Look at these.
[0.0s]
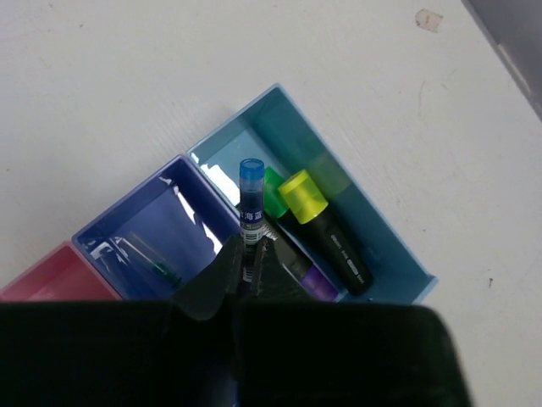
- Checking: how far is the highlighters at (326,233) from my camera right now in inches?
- approx. 9.8 inches
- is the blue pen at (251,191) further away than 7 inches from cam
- no
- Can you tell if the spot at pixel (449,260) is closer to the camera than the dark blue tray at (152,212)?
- no
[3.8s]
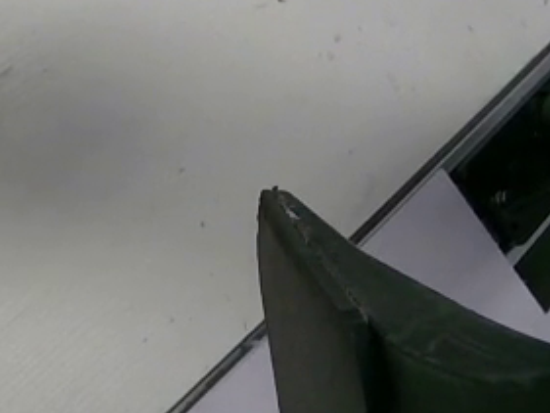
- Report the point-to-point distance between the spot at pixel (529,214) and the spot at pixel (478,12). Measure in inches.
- approx. 6.2 inches
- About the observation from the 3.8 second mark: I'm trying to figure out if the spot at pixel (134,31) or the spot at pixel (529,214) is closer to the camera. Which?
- the spot at pixel (134,31)
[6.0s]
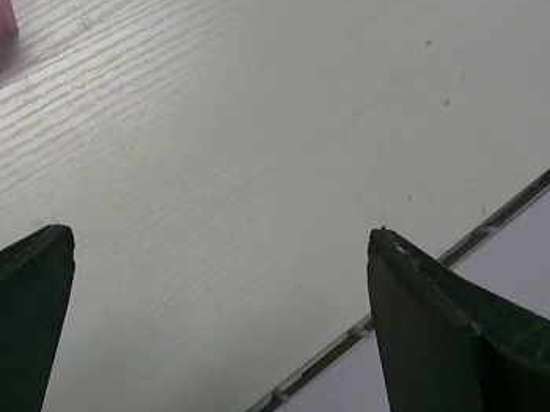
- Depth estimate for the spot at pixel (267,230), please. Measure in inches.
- approx. 12.4 inches
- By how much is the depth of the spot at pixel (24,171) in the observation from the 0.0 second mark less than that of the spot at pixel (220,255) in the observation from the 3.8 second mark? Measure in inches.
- 9.4 inches
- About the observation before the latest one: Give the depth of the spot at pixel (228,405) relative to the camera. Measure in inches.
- approx. 17.9 inches
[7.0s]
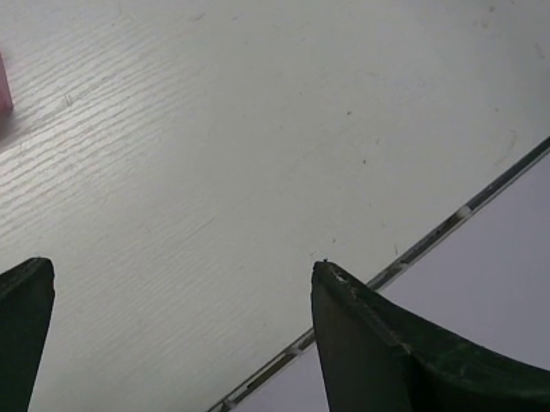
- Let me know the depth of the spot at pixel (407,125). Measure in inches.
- approx. 15.8 inches
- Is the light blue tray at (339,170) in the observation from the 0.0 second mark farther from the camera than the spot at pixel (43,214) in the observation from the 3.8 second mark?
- no
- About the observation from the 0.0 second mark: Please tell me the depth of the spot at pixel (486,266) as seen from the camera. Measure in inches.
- approx. 12.7 inches
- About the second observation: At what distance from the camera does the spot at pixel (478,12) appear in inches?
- approx. 24.2 inches
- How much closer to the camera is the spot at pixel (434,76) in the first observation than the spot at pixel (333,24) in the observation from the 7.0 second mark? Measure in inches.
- 2.4 inches
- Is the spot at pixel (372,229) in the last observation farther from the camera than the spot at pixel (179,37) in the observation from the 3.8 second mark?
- no
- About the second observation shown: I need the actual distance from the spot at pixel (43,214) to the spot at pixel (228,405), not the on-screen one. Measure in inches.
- approx. 6.0 inches
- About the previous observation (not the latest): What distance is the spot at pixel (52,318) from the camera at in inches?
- approx. 5.3 inches
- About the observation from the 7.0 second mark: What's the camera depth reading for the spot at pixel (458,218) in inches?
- approx. 15.9 inches
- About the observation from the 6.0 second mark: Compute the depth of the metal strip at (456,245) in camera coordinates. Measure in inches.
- approx. 13.7 inches
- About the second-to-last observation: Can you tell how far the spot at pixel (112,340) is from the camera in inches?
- approx. 11.4 inches
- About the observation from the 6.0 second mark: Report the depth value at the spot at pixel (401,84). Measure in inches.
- approx. 13.5 inches
